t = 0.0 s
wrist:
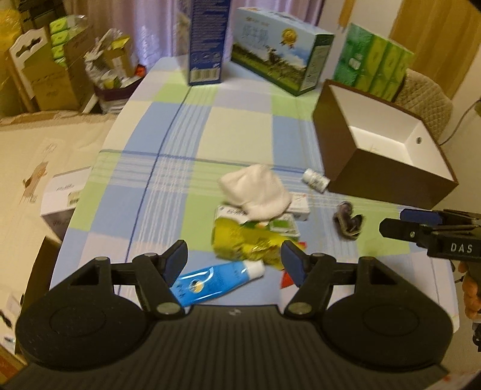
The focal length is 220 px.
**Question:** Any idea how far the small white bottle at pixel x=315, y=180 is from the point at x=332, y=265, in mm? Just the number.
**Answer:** 323

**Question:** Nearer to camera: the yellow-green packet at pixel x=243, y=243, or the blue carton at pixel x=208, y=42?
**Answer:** yellow-green packet

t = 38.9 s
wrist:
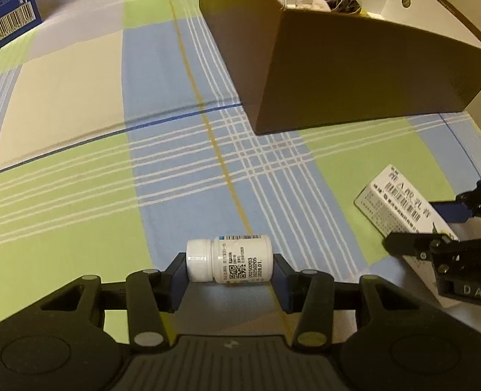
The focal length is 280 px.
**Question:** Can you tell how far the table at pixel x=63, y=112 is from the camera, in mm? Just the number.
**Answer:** 226

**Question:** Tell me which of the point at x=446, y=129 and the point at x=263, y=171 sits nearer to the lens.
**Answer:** point at x=263, y=171

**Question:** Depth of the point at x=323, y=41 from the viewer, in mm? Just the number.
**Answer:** 155

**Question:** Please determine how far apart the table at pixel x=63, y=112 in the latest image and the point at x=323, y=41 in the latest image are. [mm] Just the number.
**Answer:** 240

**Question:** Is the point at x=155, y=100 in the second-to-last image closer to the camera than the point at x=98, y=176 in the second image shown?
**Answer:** No

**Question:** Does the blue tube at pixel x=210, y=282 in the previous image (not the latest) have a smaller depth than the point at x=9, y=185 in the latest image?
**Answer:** No

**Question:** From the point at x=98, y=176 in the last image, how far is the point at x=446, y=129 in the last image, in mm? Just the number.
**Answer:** 392

